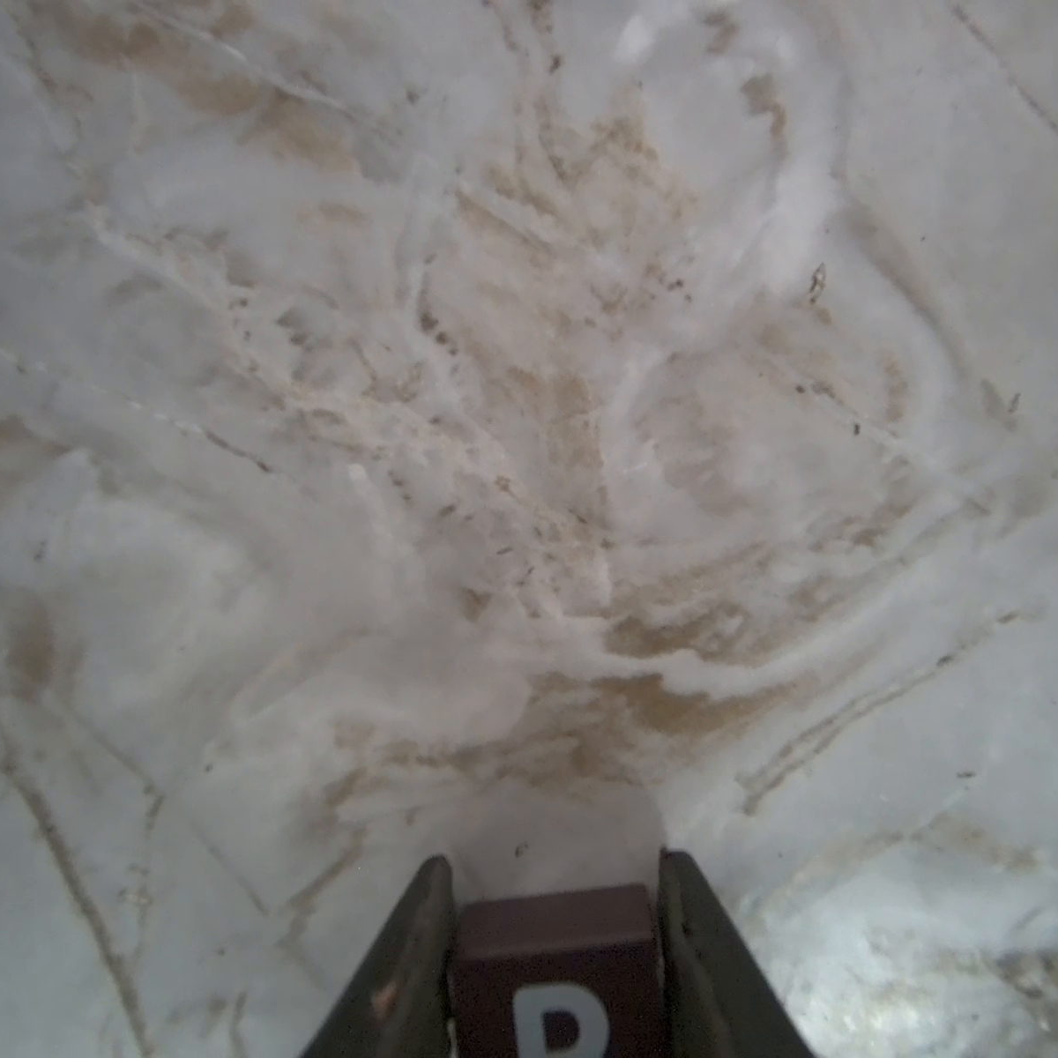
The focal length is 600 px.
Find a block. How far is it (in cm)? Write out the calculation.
Position in the image: (552, 960)
Opposite edges: (449, 992), (659, 970)
Apparent size = sqrt((659 - 449)^2 + (992 - 970)^2) = 211 px
Physical size ≈ 2.9 cm
Depth = focal length * physical size / apparent size = 600 * 2.9 / 211 = 8.2 cm
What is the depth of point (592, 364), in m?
0.10
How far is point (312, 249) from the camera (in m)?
0.10
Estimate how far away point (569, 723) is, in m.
0.10
